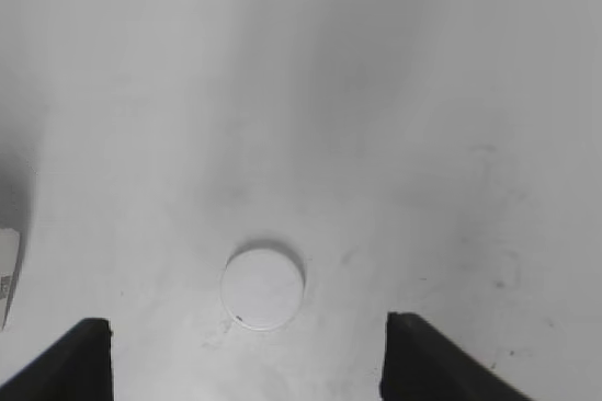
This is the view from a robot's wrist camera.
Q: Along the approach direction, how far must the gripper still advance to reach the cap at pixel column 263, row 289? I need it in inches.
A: 4.7
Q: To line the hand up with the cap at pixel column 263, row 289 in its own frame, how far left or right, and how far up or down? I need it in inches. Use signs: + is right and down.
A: (0.4, 2.0)
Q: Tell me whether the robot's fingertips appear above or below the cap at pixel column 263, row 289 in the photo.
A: Below
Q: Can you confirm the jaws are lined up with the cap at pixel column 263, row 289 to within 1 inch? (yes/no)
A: No
